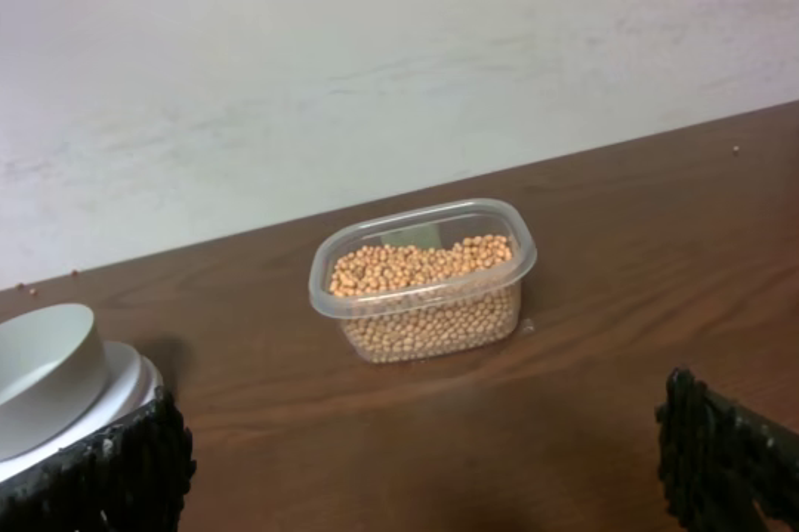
Input: Distance of the bowl at (x=8, y=418) from the gripper fingertips?
Output: 12.0 inches.
